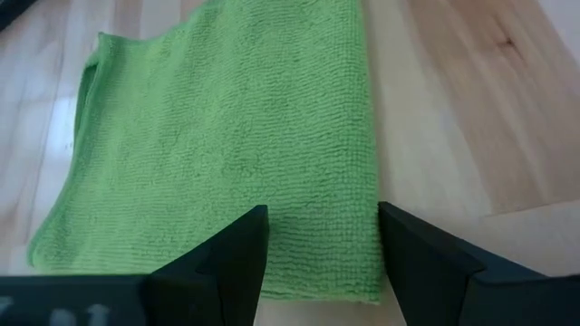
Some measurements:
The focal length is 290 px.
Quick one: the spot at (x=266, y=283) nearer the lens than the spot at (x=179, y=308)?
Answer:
no
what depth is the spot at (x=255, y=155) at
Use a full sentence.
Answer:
Judging by eye, the spot at (x=255, y=155) is 0.135 m from the camera.
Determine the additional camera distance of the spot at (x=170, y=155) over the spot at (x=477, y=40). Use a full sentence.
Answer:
Behind the spot at (x=477, y=40), at a greater camera distance, sits the spot at (x=170, y=155), by 0.047 m.
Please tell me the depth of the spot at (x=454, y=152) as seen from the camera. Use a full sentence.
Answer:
The picture puts the spot at (x=454, y=152) at a depth of 0.106 m.
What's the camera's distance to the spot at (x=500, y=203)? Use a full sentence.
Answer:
The range from the camera to the spot at (x=500, y=203) is 0.096 m.
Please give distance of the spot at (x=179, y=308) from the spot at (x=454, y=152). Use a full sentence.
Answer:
As the crow flies, the spot at (x=179, y=308) to the spot at (x=454, y=152) is 0.102 m.
